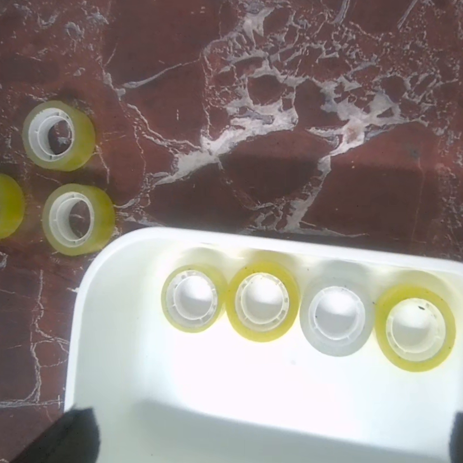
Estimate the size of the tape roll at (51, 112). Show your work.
Real size: about 5.0 cm
Edge pixels: (22, 135), (94, 135)
Size in the image = 94 - 22 = 72 px
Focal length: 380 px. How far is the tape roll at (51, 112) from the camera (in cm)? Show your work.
Depth = focal length * real size / size in the image = 380 * 5.0 / 72 = 26.4 cm
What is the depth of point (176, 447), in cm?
25.9
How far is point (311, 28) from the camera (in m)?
0.26
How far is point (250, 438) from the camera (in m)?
0.26
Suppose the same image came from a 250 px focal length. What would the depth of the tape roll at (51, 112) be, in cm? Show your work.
Depth = focal length * real size / size in the image = 250 * 5.0 / 72 = 17.4 cm
